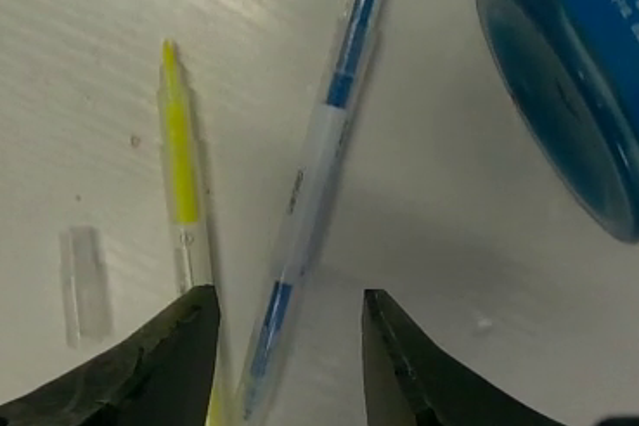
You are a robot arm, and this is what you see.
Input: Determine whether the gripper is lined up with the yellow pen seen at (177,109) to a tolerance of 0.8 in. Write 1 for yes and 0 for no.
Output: 0
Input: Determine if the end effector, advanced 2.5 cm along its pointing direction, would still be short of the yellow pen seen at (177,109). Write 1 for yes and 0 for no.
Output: 1
